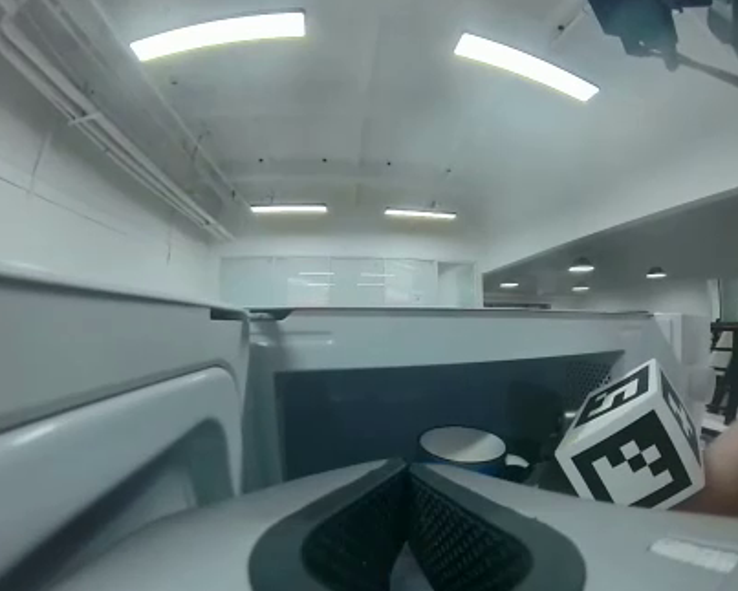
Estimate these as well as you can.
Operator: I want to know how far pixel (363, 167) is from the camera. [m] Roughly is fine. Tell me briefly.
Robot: The camera is separated from pixel (363, 167) by 4.9m.
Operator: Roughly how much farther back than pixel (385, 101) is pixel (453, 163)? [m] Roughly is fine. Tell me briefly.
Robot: Pixel (453, 163) is more remote from the camera than pixel (385, 101) by 1.4m.
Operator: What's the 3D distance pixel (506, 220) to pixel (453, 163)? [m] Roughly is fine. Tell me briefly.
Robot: The direct distance between pixel (506, 220) and pixel (453, 163) works out to 1.6m.
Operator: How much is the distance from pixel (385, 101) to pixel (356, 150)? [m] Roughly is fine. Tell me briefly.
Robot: Measured point to point, pixel (385, 101) and pixel (356, 150) are 1.2m apart.
